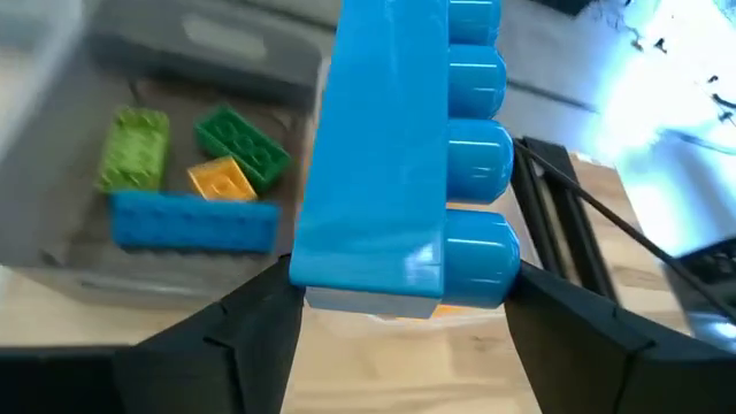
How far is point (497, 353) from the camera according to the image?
0.991 ft

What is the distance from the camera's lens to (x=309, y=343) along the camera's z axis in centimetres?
25.5

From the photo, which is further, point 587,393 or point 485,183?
point 485,183

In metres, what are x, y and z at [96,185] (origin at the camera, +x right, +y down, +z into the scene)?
(-0.184, -0.016, 0.252)

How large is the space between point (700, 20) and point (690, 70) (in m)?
0.825

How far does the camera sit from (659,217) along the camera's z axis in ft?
6.868

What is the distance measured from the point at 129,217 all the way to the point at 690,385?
0.851ft

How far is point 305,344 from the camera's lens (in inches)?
9.96

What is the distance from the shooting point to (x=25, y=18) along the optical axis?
0.237 metres

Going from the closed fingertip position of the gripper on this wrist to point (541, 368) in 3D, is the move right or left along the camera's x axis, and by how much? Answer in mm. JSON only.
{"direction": "right", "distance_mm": 28}

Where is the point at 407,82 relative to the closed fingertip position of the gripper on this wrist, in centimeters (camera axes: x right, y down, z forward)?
(0.1, -5.7, 0.6)

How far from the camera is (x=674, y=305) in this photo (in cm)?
40.4

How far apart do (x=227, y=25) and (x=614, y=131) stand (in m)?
2.771

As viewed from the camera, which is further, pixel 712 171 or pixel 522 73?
pixel 712 171

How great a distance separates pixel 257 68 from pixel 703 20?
17.564ft

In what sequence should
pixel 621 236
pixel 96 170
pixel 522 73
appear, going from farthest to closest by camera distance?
pixel 522 73 > pixel 621 236 > pixel 96 170

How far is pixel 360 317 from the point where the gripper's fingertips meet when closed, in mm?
179

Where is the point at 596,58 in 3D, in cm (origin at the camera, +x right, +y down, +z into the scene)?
(178.6, -118.1, 291.7)

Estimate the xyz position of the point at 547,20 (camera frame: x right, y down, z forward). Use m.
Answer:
(1.422, -1.494, 2.950)

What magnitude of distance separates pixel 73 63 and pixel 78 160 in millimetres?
69

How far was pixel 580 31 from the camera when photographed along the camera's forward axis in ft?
10.042

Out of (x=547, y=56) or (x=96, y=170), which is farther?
(x=547, y=56)

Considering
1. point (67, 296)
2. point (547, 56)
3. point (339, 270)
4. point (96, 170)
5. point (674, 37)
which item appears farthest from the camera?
point (674, 37)

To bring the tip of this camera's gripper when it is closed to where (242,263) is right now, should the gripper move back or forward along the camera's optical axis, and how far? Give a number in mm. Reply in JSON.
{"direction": "forward", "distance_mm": 153}

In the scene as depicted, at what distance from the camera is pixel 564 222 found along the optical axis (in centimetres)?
38.5

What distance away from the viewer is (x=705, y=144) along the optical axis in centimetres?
283.5
